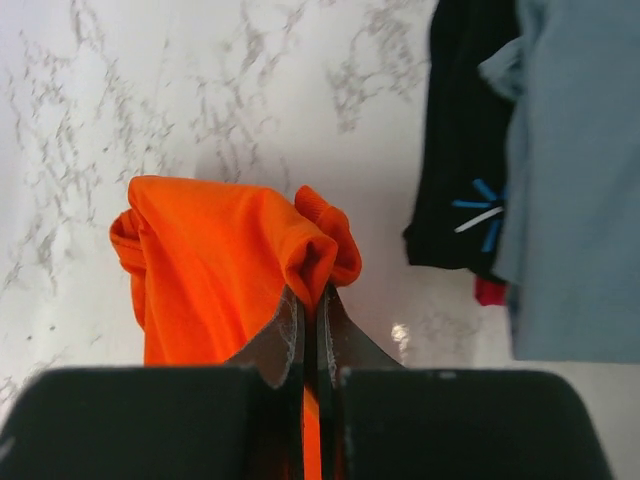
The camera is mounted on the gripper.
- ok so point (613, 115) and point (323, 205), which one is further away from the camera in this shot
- Point (613, 115).
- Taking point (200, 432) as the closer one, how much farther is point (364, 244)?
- Around 0.250 m.
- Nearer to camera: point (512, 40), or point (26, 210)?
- Point (512, 40).
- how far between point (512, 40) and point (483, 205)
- Around 0.094 m.
